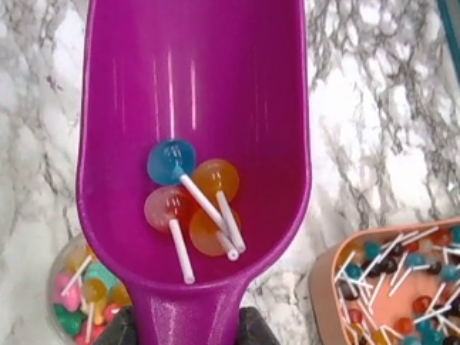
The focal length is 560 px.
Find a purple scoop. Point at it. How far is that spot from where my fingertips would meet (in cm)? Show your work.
Where the fingertips would meet: at (197, 319), depth: about 14.9 cm
Purple scoop: at (197, 57), depth: about 16.6 cm
Forward = object depth - fingertip depth = 16.6 - 14.9 = 1.7 cm
Right of the fingertips: about -0.1 cm
Down from the fingertips: about -7.6 cm
Total distance = sqrt(forward^2 + right^2 + down^2) = sqrt(1.7^2 + (-0.1)^2 + (-7.6)^2) = 7.8 cm
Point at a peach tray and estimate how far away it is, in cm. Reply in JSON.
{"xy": [343, 341], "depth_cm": 37.2}
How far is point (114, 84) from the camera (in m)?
0.153
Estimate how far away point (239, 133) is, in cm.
16.0
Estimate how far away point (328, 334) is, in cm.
38.9
